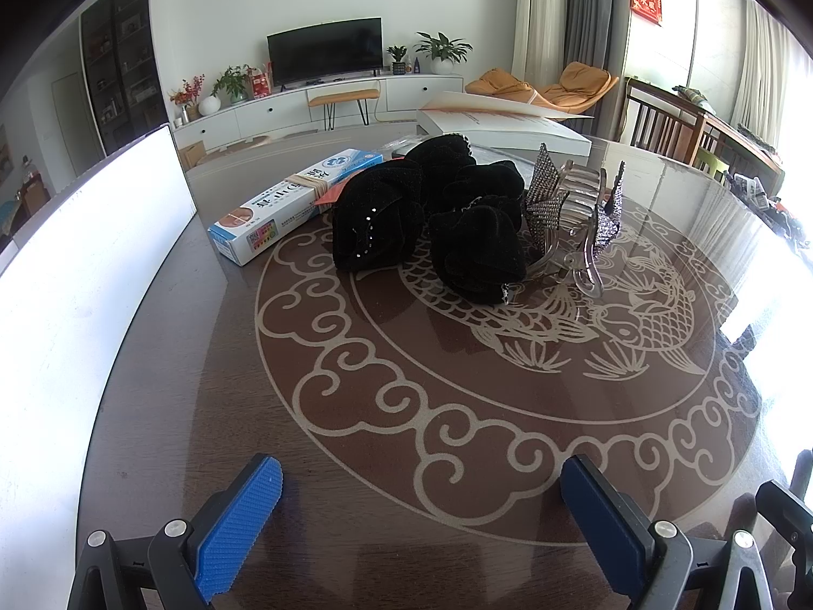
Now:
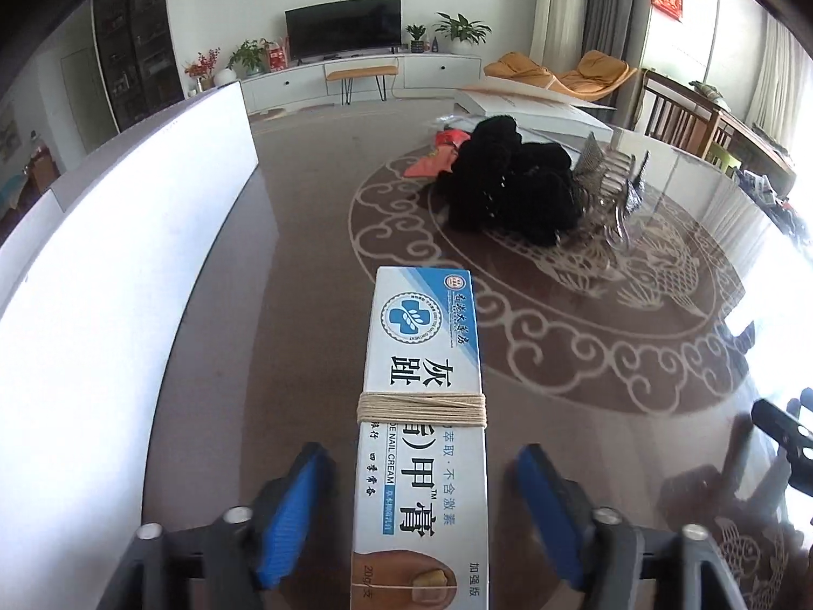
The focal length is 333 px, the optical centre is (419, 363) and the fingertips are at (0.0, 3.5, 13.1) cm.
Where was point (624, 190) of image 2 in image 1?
[594, 216]
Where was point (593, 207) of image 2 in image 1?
[555, 247]
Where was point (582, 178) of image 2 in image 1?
[536, 207]
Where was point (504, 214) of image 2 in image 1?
[434, 267]
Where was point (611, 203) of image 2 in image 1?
[582, 233]
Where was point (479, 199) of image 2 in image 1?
[399, 252]
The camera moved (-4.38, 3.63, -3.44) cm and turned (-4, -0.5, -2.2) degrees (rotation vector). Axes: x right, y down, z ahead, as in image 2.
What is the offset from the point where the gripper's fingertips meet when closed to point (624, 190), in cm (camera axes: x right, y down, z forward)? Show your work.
Match in image 1: (594, 216)
Lens distortion: too large to triangulate
Depth ~ 17.3 cm
Right of the camera ~ 14.0 cm
Down from the camera ~ -11.8 cm
Offset = (right, down, depth) - fingertips = (14.0, -11.8, 17.3) - (0.0, 3.5, 13.1) = (14.0, -15.3, 4.2) cm
Would the fingertips close on that exact spot? no
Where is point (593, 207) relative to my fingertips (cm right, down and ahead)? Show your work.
Match in image 1: (555, 247)
Lens distortion: too large to triangulate
Depth ~ 18.9 cm
Right of the camera ~ 12.0 cm
Down from the camera ~ -10.7 cm
Offset = (right, down, depth) - fingertips = (12.0, -10.7, 18.9) - (0.0, 3.5, 13.1) = (12.0, -14.2, 5.8) cm
Would the fingertips close on that exact spot? no
